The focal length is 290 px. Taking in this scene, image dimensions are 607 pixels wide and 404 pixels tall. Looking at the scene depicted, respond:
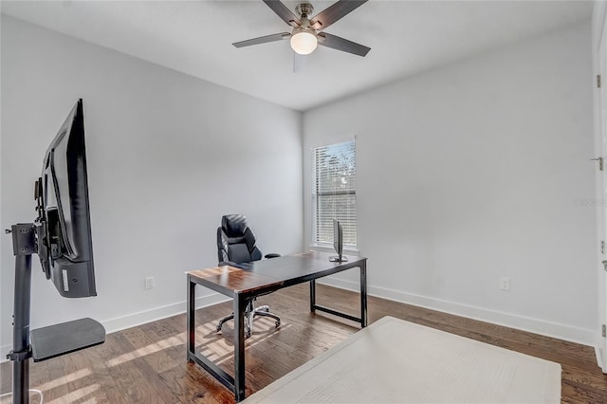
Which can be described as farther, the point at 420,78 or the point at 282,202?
the point at 282,202

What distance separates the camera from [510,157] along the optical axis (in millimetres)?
2900

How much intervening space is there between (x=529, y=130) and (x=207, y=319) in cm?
379

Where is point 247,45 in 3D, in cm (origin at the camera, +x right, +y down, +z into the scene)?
(-46, -127, 236)

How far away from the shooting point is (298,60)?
2605mm

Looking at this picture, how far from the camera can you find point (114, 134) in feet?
9.62

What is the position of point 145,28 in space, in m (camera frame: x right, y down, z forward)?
(-1.40, -1.53, 2.59)

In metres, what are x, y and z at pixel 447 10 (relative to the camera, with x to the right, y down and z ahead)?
(1.17, -1.56, 2.38)

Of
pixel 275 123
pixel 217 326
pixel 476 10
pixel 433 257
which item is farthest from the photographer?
pixel 275 123

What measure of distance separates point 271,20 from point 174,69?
1505mm

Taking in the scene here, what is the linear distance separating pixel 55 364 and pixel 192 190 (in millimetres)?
1975

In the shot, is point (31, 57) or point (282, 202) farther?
point (282, 202)

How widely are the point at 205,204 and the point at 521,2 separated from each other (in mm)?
3619

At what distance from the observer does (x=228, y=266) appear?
2621 mm

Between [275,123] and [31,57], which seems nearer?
[31,57]

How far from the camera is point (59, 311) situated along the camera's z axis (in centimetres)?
258

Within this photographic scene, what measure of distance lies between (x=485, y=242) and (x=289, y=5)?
114 inches

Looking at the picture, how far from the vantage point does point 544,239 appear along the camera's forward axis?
107 inches

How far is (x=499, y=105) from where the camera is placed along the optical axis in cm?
297

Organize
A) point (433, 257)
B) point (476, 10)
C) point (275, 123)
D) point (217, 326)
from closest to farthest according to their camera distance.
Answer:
point (476, 10) → point (217, 326) → point (433, 257) → point (275, 123)

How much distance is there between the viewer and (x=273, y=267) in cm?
254

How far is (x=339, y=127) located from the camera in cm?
443

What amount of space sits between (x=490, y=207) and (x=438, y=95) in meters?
1.39
